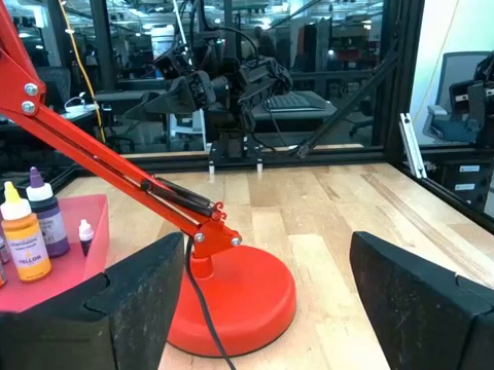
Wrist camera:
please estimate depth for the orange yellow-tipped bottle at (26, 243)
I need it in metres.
It's roughly 0.362 metres from the lens.
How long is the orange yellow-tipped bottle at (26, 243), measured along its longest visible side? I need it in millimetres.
About 117 millimetres, I think.
